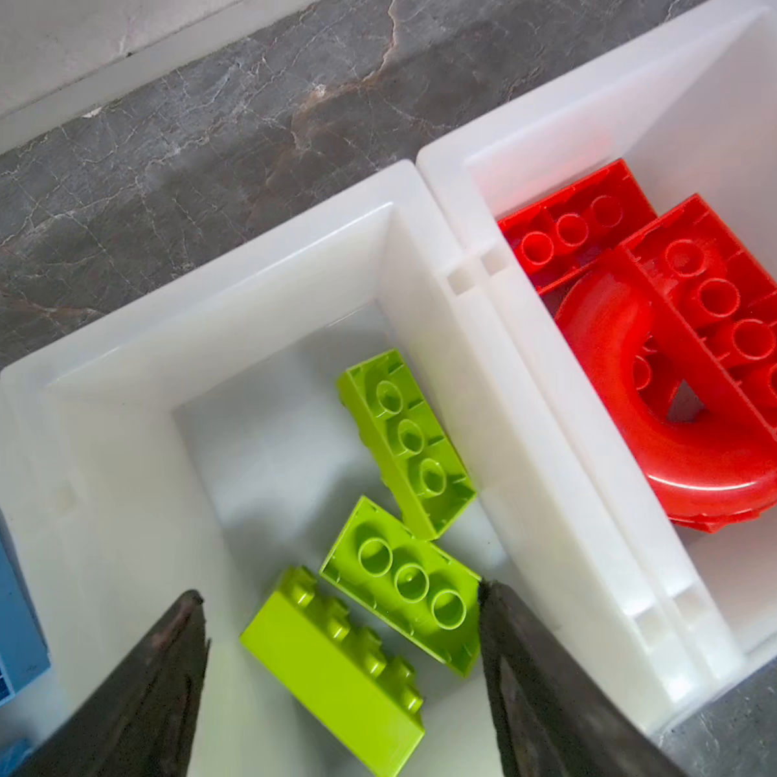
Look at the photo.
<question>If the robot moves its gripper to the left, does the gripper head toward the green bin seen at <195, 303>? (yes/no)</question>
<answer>Yes.</answer>
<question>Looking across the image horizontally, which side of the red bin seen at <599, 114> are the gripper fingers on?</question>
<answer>left</answer>
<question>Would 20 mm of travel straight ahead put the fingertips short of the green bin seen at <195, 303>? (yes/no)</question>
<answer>Yes.</answer>
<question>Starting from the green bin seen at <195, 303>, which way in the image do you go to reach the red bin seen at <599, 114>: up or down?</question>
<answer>up</answer>
